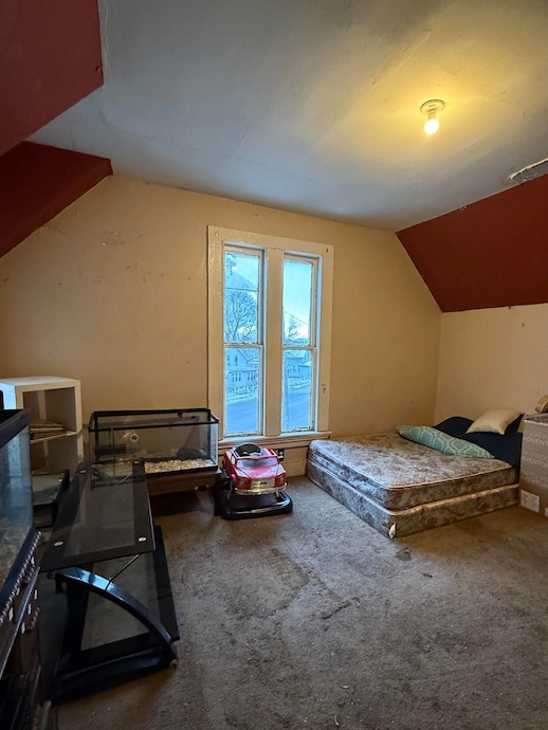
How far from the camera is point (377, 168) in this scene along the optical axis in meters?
2.46

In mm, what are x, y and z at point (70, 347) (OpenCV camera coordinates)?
(-1457, -110, 2664)

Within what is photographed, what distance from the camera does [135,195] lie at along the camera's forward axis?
9.25ft

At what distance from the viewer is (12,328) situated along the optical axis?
97.9 inches

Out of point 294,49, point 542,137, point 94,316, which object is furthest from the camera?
point 94,316

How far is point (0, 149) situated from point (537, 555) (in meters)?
3.36

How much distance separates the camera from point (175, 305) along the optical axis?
2.94m

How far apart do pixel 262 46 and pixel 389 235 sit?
102 inches

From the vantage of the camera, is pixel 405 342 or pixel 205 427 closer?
pixel 205 427

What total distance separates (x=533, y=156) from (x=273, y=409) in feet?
8.33

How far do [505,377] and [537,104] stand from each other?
7.72 feet

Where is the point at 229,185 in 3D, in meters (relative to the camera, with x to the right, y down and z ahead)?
(-0.33, -1.33, 2.84)

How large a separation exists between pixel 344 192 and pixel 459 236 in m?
1.19

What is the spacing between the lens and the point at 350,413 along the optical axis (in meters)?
3.68

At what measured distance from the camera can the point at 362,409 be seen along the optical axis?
3736 millimetres

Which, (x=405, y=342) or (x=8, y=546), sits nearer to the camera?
(x=8, y=546)

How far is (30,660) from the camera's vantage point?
1116 millimetres

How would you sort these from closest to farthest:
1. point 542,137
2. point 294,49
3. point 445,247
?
point 294,49
point 542,137
point 445,247

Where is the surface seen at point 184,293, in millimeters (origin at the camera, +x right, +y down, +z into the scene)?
(-708, -555, 2970)

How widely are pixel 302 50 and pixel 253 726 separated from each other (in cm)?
243

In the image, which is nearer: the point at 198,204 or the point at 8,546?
the point at 8,546

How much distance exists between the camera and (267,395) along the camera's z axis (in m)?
3.29

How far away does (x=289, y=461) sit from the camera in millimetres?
3382
